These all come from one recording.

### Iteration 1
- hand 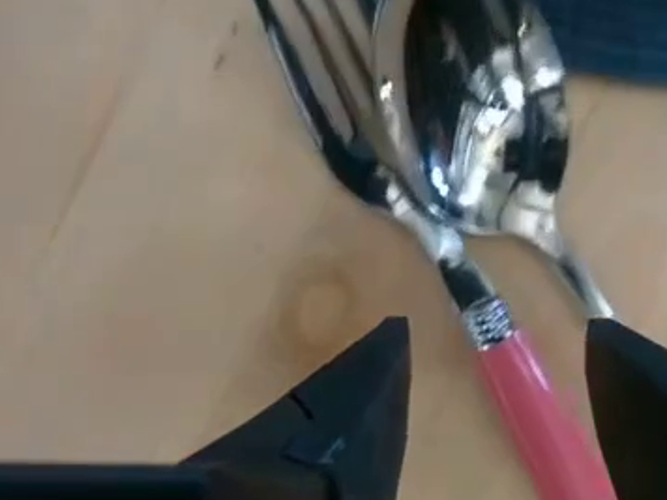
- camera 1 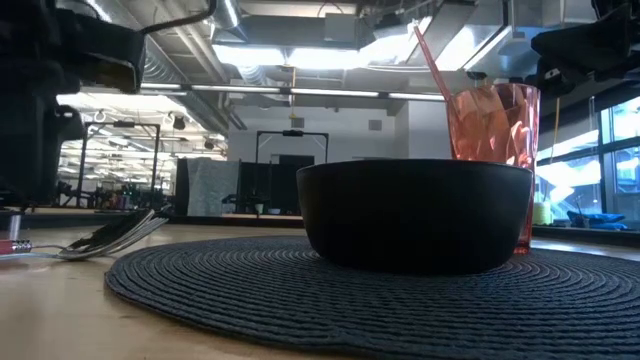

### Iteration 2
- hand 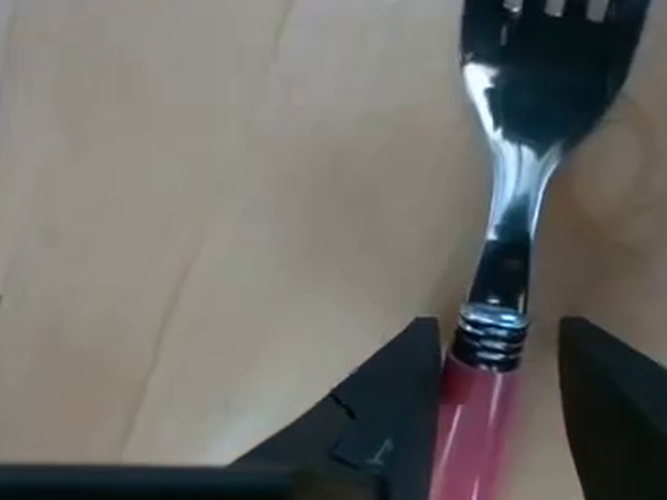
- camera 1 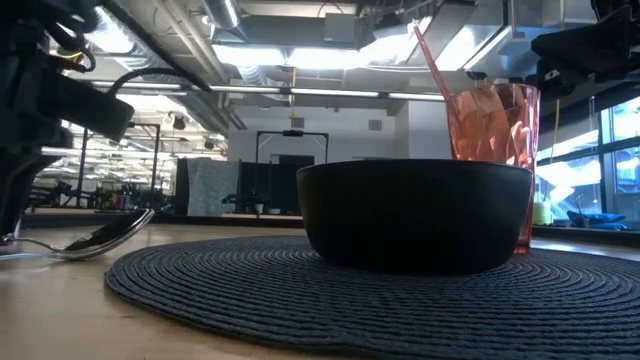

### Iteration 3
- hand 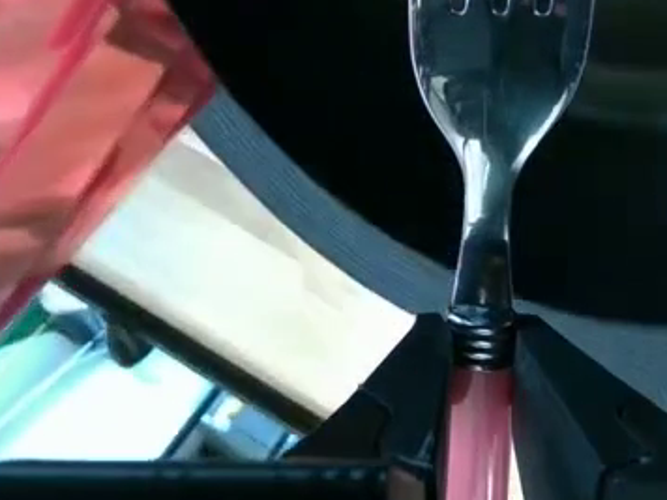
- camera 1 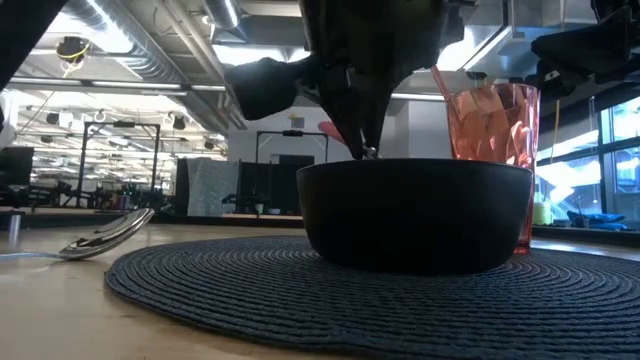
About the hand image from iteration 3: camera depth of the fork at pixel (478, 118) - 9.0 cm.
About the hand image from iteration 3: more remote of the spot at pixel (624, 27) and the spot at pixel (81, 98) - The spot at pixel (81, 98).
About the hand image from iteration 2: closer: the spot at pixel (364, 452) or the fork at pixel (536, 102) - The spot at pixel (364, 452).
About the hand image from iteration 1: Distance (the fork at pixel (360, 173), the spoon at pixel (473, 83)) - 3.2 cm.
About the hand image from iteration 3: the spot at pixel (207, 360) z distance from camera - 57.8 cm.
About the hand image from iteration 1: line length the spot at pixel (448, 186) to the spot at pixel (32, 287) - 9.1 cm.
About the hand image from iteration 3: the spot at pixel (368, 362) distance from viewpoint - 40.6 cm.
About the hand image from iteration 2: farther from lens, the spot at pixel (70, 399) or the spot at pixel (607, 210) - The spot at pixel (70, 399).
